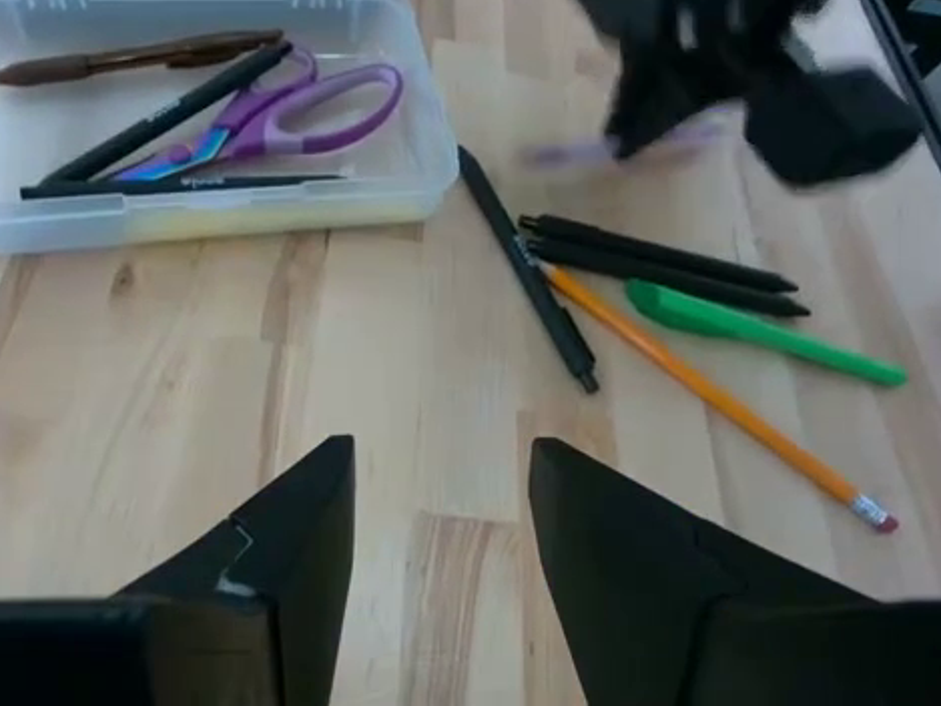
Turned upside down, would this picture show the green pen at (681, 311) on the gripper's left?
yes
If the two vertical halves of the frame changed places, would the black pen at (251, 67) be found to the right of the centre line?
yes
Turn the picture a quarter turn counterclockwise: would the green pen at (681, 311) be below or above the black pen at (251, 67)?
above
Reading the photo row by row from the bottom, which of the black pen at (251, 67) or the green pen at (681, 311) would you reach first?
the green pen
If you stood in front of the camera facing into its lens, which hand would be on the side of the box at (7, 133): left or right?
right
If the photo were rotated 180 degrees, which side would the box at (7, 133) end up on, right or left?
right
